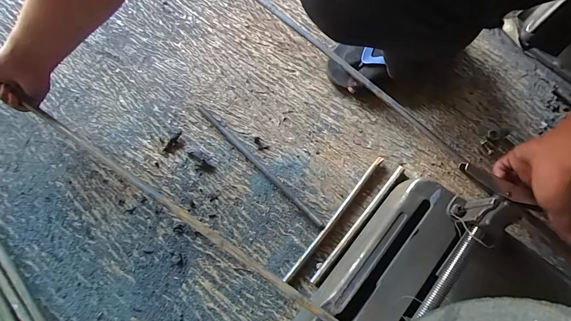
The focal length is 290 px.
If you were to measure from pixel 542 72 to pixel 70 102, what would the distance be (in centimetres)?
86.5

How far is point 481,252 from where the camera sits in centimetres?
37.1

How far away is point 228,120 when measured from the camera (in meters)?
0.528

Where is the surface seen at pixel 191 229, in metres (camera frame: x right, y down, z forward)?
(-0.153, 0.113, 0.480)

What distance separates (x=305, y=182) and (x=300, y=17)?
1.093ft

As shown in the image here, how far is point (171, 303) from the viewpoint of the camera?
45.6 centimetres

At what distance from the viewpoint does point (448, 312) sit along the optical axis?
20.7 cm

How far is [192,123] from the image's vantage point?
52.9cm

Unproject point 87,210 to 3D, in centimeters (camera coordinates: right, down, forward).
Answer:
(-33.4, 8.5, 49.7)

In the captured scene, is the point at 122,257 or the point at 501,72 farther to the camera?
the point at 501,72

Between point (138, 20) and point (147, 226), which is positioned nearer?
point (147, 226)

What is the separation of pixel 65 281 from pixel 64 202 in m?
0.130

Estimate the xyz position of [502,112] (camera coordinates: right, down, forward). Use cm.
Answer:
(38.0, -8.5, 51.7)

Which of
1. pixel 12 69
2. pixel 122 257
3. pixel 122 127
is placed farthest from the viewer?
pixel 122 127

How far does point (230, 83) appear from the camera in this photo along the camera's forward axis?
1.798 ft

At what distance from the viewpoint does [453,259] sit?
1.194 feet

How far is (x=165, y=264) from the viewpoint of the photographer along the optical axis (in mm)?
469

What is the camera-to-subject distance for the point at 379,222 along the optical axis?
424 mm

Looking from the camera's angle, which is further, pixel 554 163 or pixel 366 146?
pixel 366 146

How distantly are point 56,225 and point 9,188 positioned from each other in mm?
118

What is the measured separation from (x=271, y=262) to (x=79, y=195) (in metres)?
0.347

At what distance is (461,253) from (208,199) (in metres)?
0.373

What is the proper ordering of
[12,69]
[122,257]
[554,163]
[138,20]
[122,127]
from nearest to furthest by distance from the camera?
1. [554,163]
2. [12,69]
3. [122,257]
4. [122,127]
5. [138,20]
